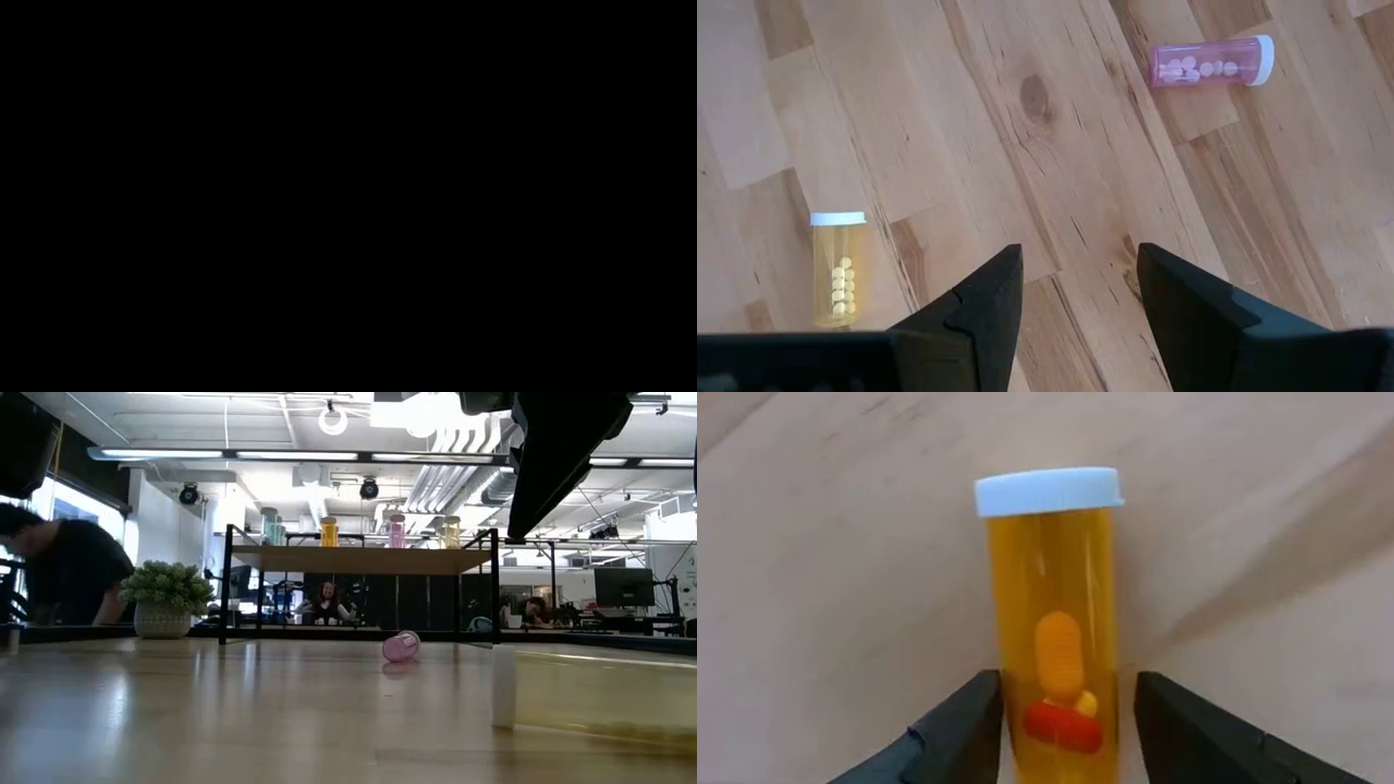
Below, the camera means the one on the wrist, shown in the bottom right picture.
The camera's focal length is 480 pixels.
<question>Figure out if the end effector must move up or down in its own image frame to point at the white cap near (1049, 492).</question>
<answer>up</answer>
<question>Figure out if the end effector must move up or down in its own image frame to point at the orange medicine bottle near (1053, 643).</question>
<answer>up</answer>
<question>lateral offset of the orange medicine bottle near (1053, 643) from the gripper fingers?</question>
<answer>left: 0.6 cm</answer>
